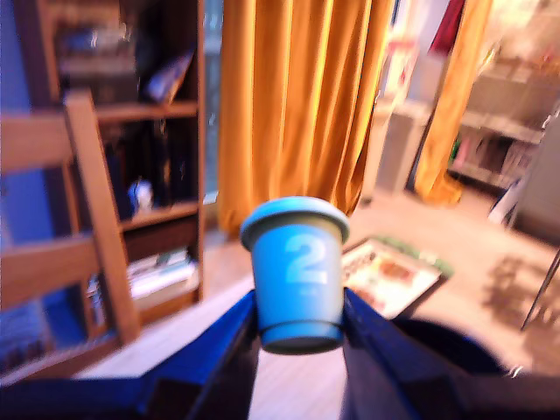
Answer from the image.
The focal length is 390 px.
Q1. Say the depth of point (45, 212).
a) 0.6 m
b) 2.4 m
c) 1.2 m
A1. c

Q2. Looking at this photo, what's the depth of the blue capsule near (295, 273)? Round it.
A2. 0.1 m.

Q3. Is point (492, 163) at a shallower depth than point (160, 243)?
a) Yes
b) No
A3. b

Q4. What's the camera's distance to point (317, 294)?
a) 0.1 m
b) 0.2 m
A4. a

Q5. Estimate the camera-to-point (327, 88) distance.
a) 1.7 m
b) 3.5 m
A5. a

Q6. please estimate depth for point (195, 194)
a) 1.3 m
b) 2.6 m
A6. a

